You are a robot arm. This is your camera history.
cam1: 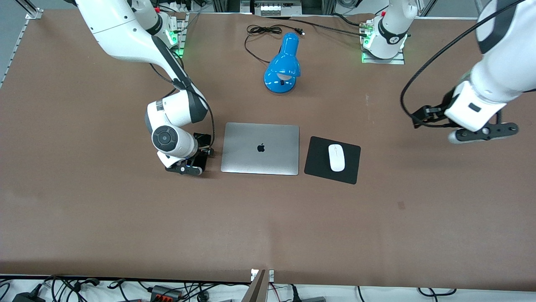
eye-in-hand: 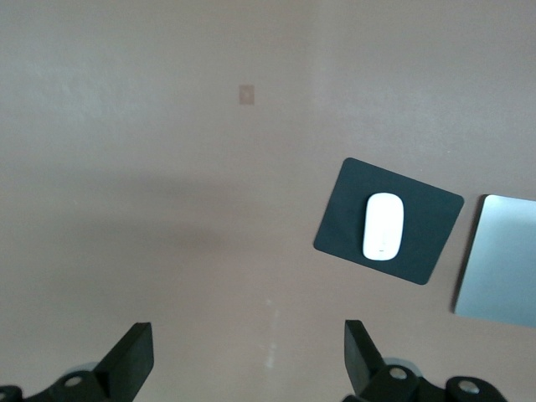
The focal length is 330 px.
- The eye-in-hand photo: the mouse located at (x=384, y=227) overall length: 10.9 cm
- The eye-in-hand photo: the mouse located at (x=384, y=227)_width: 6.0 cm
